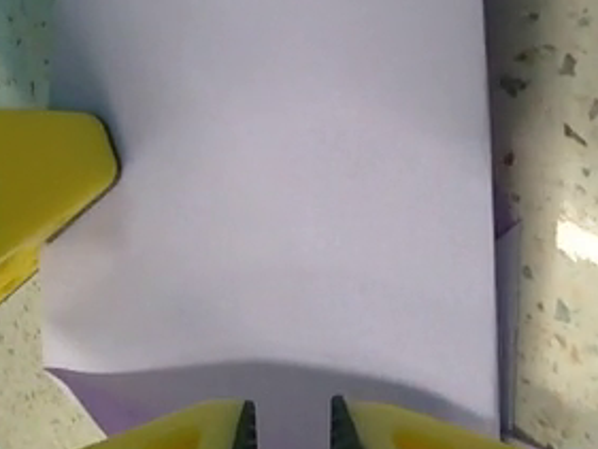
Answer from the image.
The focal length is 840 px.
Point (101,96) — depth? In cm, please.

17

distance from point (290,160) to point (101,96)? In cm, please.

5

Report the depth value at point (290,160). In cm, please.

15

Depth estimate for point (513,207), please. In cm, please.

13

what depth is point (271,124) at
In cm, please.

15

